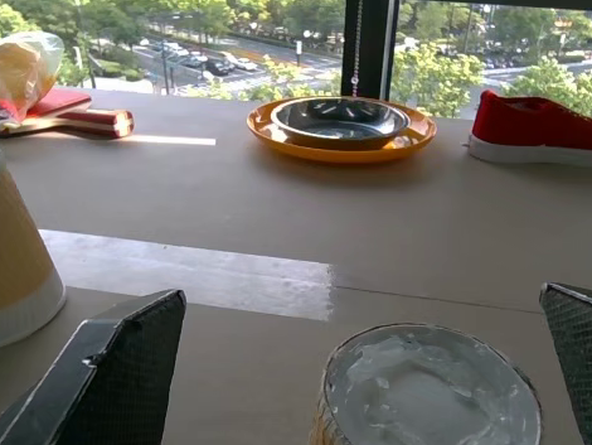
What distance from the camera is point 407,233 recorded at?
1.159ft

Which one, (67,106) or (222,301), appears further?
(67,106)

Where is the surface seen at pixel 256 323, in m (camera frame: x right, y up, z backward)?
(-0.021, -0.054, -0.267)

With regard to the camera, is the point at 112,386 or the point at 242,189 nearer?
the point at 112,386

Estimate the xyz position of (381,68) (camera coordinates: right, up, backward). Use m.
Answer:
(0.135, 0.242, -0.808)

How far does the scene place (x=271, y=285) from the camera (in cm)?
29.8

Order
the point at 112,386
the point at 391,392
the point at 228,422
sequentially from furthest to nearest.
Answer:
the point at 228,422 > the point at 391,392 > the point at 112,386

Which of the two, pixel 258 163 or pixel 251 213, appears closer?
pixel 251 213

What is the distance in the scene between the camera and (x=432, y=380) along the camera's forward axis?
120 millimetres

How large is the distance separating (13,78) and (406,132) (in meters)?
0.415

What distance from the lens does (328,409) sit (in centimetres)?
11.3

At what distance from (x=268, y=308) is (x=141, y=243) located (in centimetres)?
11.2

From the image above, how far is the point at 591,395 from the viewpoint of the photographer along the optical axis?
0.266 feet

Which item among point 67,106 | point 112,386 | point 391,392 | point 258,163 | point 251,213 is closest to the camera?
point 112,386

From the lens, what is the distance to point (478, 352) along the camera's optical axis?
0.413 ft

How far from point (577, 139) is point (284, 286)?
36.0 centimetres

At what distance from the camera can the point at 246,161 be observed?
477 mm

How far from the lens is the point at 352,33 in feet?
2.651

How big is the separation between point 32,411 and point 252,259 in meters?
0.261

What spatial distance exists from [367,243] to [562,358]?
24.9 cm

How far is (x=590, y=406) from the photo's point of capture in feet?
0.267

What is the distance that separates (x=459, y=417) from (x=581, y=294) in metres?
0.040

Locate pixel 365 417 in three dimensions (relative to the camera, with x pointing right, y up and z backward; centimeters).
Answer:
(1.6, -4.4, -11.0)
